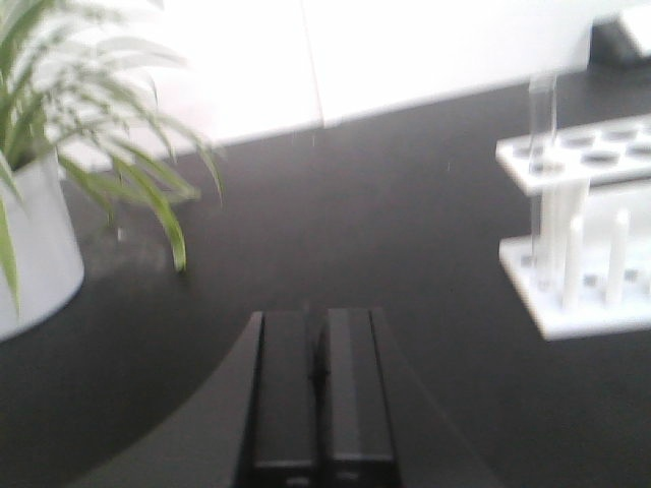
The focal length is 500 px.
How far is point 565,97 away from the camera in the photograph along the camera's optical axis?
73.6cm

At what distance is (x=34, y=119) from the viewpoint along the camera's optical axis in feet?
1.434

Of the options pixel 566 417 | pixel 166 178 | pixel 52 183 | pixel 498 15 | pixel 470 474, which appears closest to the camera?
pixel 470 474

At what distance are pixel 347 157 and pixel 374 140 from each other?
6.2cm

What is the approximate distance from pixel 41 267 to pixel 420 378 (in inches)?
13.25

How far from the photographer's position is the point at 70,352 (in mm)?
402

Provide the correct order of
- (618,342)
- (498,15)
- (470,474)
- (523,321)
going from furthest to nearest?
(498,15), (523,321), (618,342), (470,474)

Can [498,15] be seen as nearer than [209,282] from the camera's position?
No

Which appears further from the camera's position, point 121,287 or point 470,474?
point 121,287

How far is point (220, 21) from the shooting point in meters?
0.750

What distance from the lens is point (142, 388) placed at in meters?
0.352

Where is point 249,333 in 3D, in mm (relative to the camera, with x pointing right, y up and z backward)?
(-14, -24, -106)

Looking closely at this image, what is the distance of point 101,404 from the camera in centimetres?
34.5

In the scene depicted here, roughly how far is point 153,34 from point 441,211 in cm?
51.9

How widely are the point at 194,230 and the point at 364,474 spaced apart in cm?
50.8

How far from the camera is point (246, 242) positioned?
51.5 cm

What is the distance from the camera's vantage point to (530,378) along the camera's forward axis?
30.2 cm

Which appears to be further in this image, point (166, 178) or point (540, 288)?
point (166, 178)

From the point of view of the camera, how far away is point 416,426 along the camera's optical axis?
78mm

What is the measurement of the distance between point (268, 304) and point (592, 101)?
561mm

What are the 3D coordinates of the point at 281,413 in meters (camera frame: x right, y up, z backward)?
(-0.006, -0.033, -0.086)

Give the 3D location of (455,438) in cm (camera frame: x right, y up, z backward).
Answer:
(2.1, -3.2, -7.5)

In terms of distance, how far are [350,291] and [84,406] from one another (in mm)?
210
